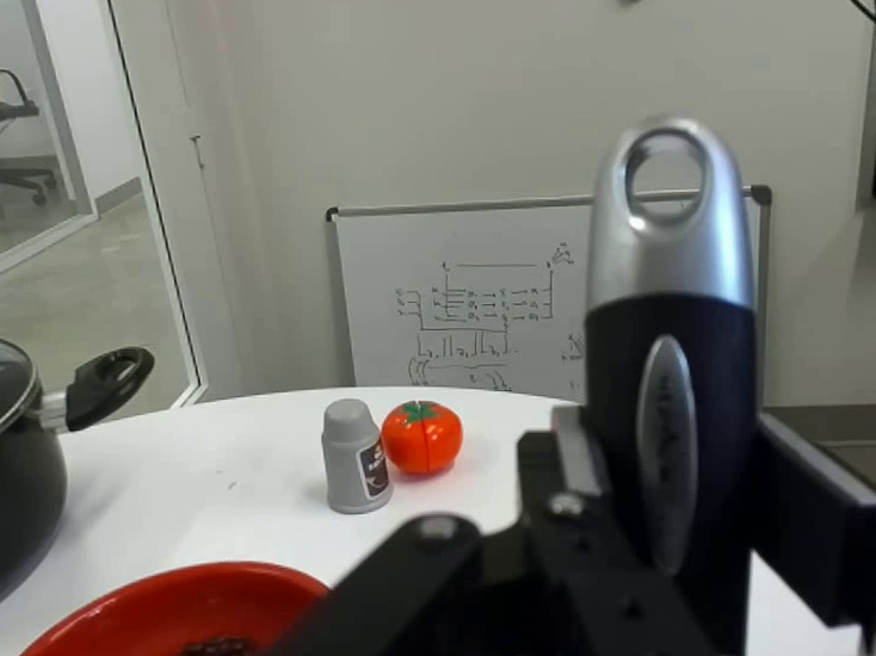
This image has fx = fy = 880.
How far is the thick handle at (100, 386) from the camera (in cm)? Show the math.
Real span ≈ 6.2 cm
Edges: (65, 408), (153, 355)
Span in pixels = √((153 − 65)² + (408 − 355)²) = 103 px
Distance = focal length × real span / span in pixels = 880 × 6.2 / 103 = 53.0 cm
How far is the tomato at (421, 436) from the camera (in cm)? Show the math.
Real span ≈ 5.3 cm
Edges: (421, 401), (421, 474)
Span in pixels = 474 − 401 = 73 px
Distance = focal length × real span / span in pixels = 880 × 5.3 / 73 = 63.9 cm
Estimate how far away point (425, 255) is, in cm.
202.8
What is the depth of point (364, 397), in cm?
75.1
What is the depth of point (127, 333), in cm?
157.4
